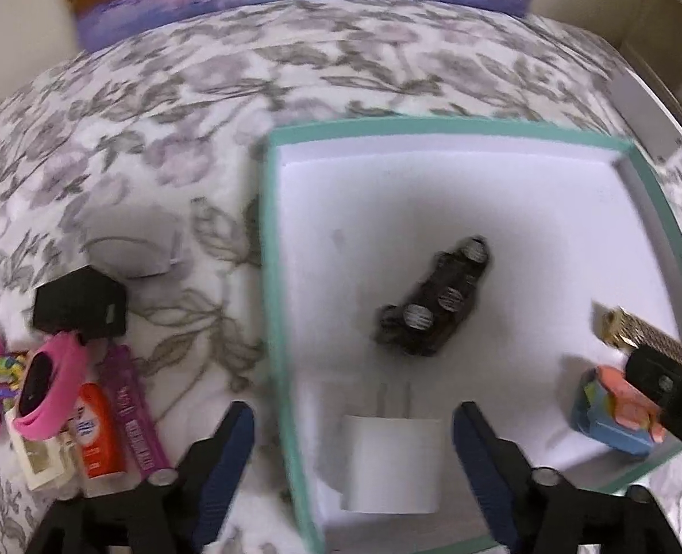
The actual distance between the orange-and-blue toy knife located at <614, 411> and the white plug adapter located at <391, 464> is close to 12.7 cm.
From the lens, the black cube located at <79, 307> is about 14.3 cm away.
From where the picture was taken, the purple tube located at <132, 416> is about 15.0 cm away.
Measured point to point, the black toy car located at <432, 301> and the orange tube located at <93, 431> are 18.3 cm apart.
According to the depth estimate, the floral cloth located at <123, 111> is 23.9 cm from the camera.
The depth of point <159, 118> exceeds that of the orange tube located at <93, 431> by 10.2 cm.
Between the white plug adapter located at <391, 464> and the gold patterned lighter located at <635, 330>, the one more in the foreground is the white plug adapter.
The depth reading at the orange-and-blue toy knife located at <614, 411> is 13.7 cm.
